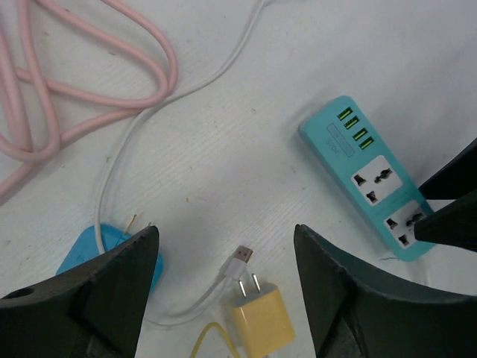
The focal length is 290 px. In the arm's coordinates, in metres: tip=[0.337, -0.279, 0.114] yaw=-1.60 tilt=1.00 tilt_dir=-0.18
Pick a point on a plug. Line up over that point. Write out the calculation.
Plug: pixel (261, 317)
Where the gripper would land: (204, 226)
Error right in the image ≈ 0.040 m
Error up in the image ≈ -0.068 m
Image right, in the arm's axes = (cos(yaw), sin(yaw)) = (cos(-1.60), sin(-1.60)) = (-0.029, -1.000)
Image up, in the arm's axes = (-sin(yaw), cos(yaw)) = (1.000, -0.029)
Move = error right · image right + error up · image up = 0.040 · (-0.029, -1.000) + (-0.068) · (1.000, -0.029) = (-0.069, -0.038) m
Goal = tip + move = (0.337, -0.279) + (-0.069, -0.038) = (0.268, -0.317) m
Distance to move = √((-0.069)² + (-0.038)²) = 0.079 m
Already lined up (within 0.02 m)? 0.079 ≥ 0.02, so no
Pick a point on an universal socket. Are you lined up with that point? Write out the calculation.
Universal socket: pixel (376, 180)
Where the gripper would land: (204, 226)
Error right in the image ≈ 0.151 m
Error up in the image ≈ 0.039 m
Image right, in the arm's axes = (cos(yaw), sin(yaw)) = (cos(-1.60), sin(-1.60)) = (-0.029, -1.000)
Image up, in the arm's axes = (-sin(yaw), cos(yaw)) = (1.000, -0.029)
Move = error right · image right + error up · image up = 0.151 · (-0.029, -1.000) + 0.039 · (1.000, -0.029) = (0.035, -0.152) m
Goal = tip + move = (0.337, -0.279) + (0.035, -0.152) = (0.372, -0.431) m
Distance to move = √(0.035² + (-0.152)²) = 0.156 m
Lined up (within 0.02 m)? 0.156 ≥ 0.02, so no
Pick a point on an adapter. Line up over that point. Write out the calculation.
Adapter: pixel (338, 133)
Where the gripper would land: (204, 226)
Error right in the image ≈ 0.113 m
Error up in the image ≈ 0.079 m
Image right, in the arm's axes = (cos(yaw), sin(yaw)) = (cos(-1.60), sin(-1.60)) = (-0.029, -1.000)
Image up, in the arm's axes = (-sin(yaw), cos(yaw)) = (1.000, -0.029)
Move = error right · image right + error up · image up = 0.113 · (-0.029, -1.000) + 0.079 · (1.000, -0.029) = (0.076, -0.115) m
Goal = tip + move = (0.337, -0.279) + (0.076, -0.115) = (0.413, -0.394) m
Distance to move = √(0.076² + (-0.115)²) = 0.138 m
Already lined up (within 0.02 m)? 0.138 ≥ 0.02, so no
